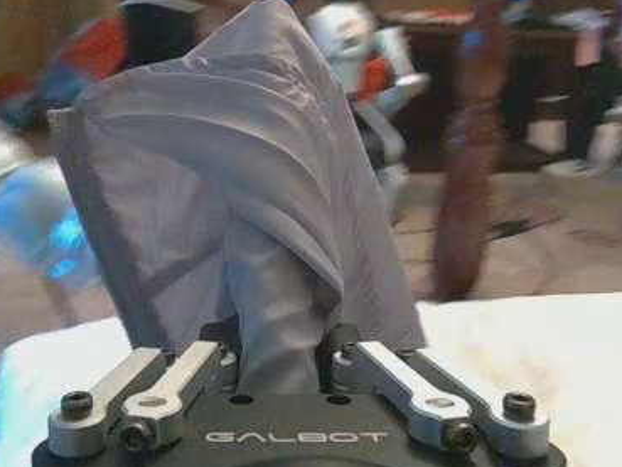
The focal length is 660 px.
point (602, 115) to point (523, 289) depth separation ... 1.2 m
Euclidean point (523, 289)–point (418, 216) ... 0.7 m
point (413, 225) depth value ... 3.0 m
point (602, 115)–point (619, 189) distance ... 0.4 m
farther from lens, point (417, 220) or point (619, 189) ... point (619, 189)
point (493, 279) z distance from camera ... 2.6 m
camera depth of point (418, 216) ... 3.1 m
